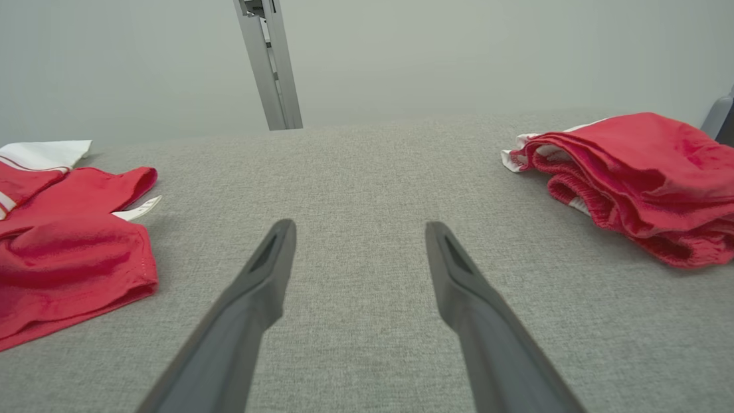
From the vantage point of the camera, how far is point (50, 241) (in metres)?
0.199

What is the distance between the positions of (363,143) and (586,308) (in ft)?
0.798

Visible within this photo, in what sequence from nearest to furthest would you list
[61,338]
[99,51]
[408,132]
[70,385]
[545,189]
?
[70,385] → [61,338] → [545,189] → [408,132] → [99,51]

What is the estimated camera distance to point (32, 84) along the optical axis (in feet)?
2.030

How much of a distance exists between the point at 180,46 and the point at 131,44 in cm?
9.5

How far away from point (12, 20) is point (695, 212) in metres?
1.000

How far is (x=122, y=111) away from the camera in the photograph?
0.667 meters

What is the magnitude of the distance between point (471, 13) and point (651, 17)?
34.8 cm

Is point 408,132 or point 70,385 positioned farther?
point 408,132

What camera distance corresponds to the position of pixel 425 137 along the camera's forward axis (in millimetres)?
355

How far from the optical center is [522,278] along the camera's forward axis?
0.661 ft

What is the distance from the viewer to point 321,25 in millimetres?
598

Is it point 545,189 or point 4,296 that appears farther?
point 545,189

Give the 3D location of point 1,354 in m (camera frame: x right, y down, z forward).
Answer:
(-0.221, 0.090, 0.175)

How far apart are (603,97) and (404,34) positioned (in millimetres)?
454

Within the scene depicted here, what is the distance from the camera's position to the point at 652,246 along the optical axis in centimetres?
20.7

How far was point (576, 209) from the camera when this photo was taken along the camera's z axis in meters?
0.248

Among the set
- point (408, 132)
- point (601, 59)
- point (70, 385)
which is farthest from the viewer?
point (601, 59)

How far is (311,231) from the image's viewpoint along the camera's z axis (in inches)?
9.41

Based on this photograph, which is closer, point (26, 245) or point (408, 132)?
point (26, 245)

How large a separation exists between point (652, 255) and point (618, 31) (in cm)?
63.3

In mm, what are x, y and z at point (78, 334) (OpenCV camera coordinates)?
(-174, 78, 183)

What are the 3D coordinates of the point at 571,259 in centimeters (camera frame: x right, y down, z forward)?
(12.9, 3.4, 21.2)
